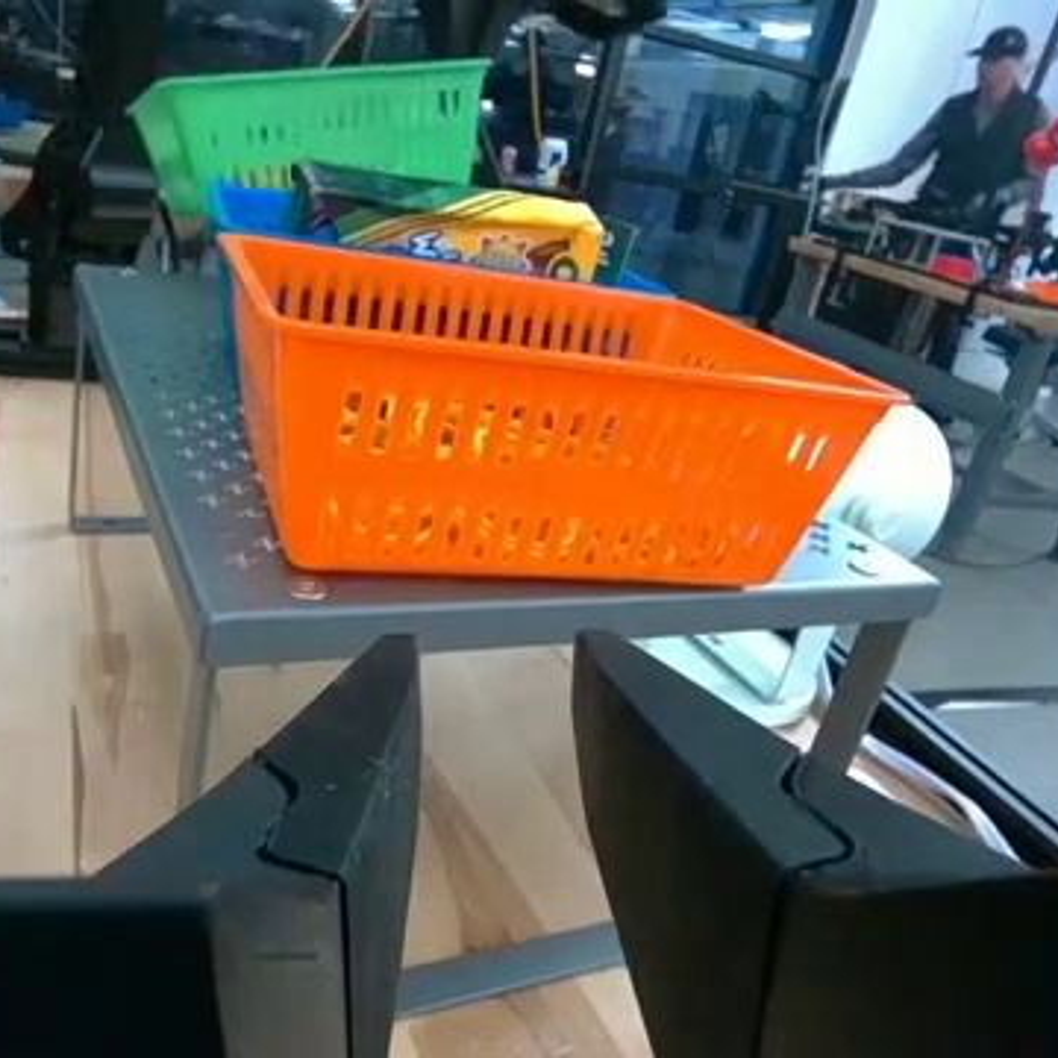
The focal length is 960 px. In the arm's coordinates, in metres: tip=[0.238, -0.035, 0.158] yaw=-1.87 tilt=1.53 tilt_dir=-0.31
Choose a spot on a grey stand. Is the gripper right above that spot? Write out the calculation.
Grey stand: at (271, 615)
Going straight down, the gripper lands: below the picture
Error right in the picture: about -0.037 m
Error up in the picture: about 0.080 m
Picture right, in the arm's axes = (cos(yaw), sin(yaw)) = (cos(-1.87), sin(-1.87)) = (-0.295, -0.956)
Picture up, in the arm's axes = (-sin(yaw), cos(yaw)) = (0.956, -0.295)
Move = error right * picture right + error up * picture up = -0.037 * (-0.295, -0.956) + 0.080 * (0.956, -0.295) = (0.087, 0.012) m
Goal = tip + move = (0.238, -0.035) + (0.087, 0.012) = (0.325, -0.023) m
Distance to move = sqrt(0.087^2 + 0.012^2) = 0.088 m
Lined up (within 0.02 m)? 0.088 >= 0.02, so no
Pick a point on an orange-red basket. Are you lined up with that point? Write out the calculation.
Orange-red basket: at (521, 427)
Going straight down, the gripper lands: below the picture
Error right in the picture: about 0.009 m
Error up in the picture: about 0.105 m
Picture right, in the arm's axes = (cos(yaw), sin(yaw)) = (cos(-1.87), sin(-1.87)) = (-0.295, -0.956)
Picture up, in the arm's axes = (-sin(yaw), cos(yaw)) = (0.956, -0.295)
Move = error right * picture right + error up * picture up = 0.009 * (-0.295, -0.956) + 0.105 * (0.956, -0.295) = (0.098, -0.040) m
Goal = tip + move = (0.238, -0.035) + (0.098, -0.040) = (0.336, -0.075) m
Distance to move = sqrt(0.098^2 + (-0.040)^2) = 0.106 m
Lined up (within 0.02 m)? 0.106 >= 0.02, so no
